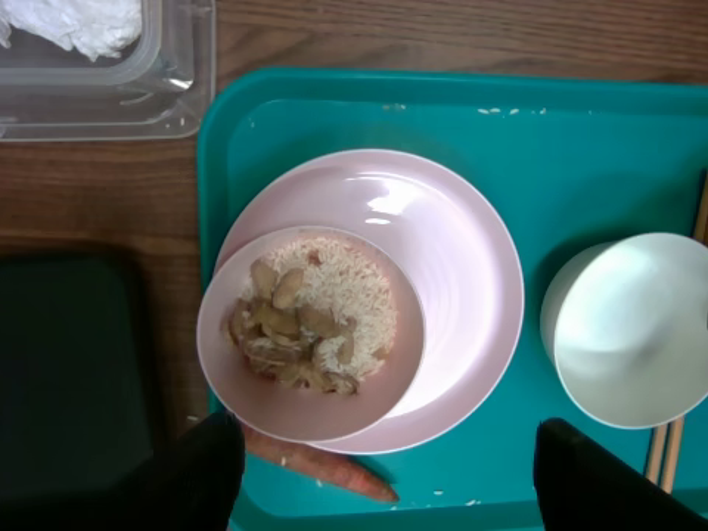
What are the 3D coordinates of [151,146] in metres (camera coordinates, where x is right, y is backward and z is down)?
(-0.116, -0.285, -0.068)

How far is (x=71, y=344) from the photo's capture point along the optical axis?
0.966ft

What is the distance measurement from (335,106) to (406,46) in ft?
0.183

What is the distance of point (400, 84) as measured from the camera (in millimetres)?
273

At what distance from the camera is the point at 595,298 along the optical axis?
308mm

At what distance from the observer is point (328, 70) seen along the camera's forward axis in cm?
26.8

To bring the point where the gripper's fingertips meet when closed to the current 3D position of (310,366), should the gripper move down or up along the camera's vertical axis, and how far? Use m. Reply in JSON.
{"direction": "down", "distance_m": 0.024}

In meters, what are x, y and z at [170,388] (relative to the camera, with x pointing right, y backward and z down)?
(-0.115, -0.310, 0.078)

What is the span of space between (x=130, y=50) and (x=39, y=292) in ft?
0.482

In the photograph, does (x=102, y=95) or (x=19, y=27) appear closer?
(x=19, y=27)

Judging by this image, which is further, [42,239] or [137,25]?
[42,239]

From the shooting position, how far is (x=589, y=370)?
30.4 centimetres

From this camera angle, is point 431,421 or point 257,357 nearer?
point 257,357

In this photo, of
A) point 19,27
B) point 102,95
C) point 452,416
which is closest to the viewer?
point 19,27

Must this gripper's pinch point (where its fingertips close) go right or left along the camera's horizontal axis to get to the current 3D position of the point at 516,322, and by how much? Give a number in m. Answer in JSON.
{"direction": "right", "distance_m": 0.094}

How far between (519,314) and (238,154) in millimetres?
194

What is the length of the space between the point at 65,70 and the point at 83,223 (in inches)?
3.30

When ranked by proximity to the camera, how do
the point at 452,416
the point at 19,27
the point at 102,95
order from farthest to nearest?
the point at 452,416
the point at 102,95
the point at 19,27

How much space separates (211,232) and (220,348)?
0.066 meters

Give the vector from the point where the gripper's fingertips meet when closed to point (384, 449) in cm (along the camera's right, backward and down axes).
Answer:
(1.3, -20.7, 8.2)

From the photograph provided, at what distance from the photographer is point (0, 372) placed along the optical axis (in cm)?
29.6

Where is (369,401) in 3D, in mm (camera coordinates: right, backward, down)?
(9, -278, 79)

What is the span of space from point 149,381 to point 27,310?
3.12 inches

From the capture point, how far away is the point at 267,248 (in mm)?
275

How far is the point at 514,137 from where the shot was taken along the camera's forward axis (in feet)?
0.959

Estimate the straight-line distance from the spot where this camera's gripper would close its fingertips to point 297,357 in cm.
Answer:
18.6

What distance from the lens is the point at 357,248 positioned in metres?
0.280
